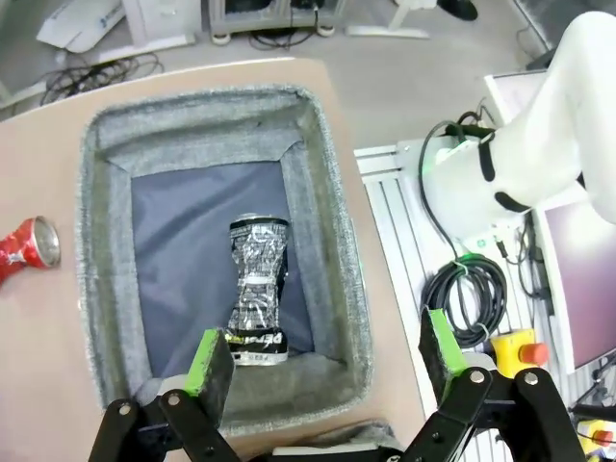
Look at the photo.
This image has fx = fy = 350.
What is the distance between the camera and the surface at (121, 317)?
about 29.5cm
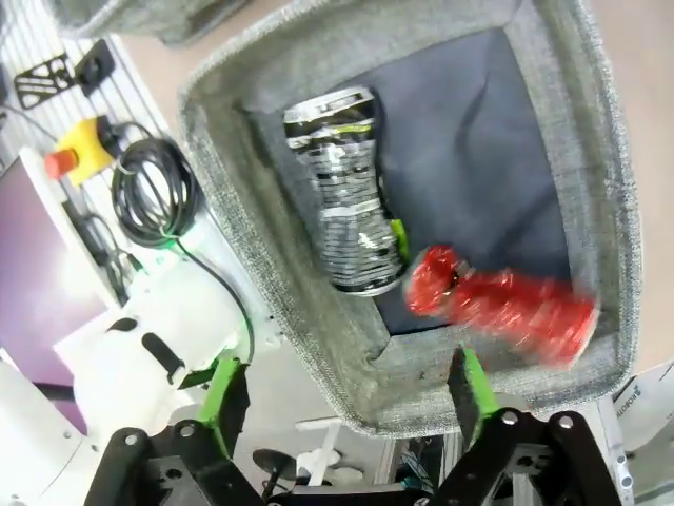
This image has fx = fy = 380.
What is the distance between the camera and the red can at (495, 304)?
about 23.0cm
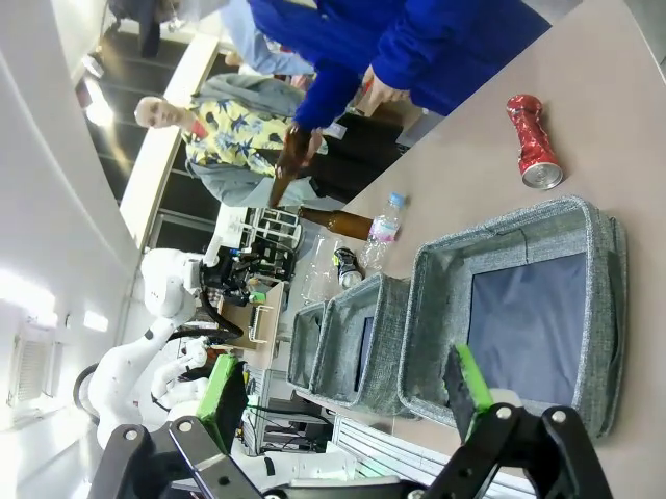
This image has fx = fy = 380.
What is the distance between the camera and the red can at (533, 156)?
about 39.0cm
